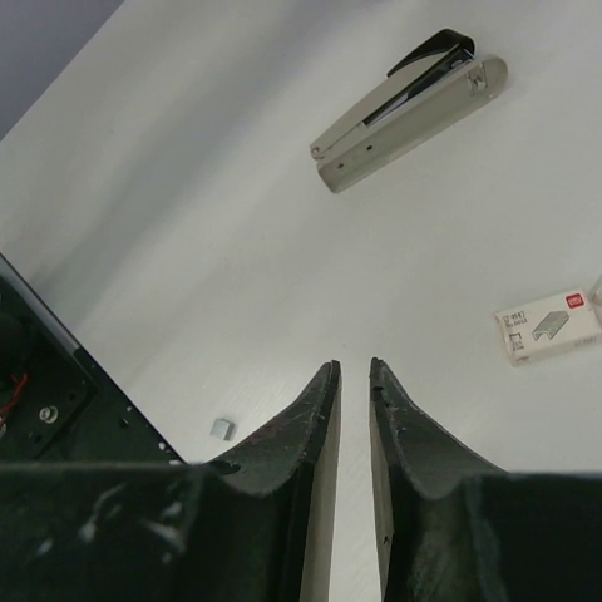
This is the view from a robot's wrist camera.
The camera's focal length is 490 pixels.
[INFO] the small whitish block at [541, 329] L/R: right
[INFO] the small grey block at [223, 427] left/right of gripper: left
